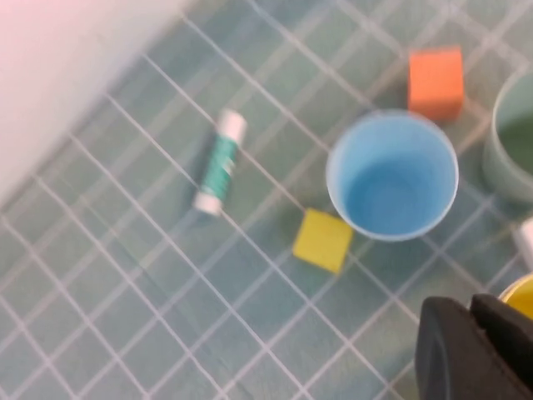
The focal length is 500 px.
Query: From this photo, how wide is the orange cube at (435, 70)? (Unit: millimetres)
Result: 39 mm
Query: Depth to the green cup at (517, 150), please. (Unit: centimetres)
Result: 40 cm
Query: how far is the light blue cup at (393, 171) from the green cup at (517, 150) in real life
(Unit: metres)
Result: 0.10 m
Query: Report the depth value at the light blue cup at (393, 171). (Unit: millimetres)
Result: 405 mm
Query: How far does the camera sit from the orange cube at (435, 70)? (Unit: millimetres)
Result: 386 mm
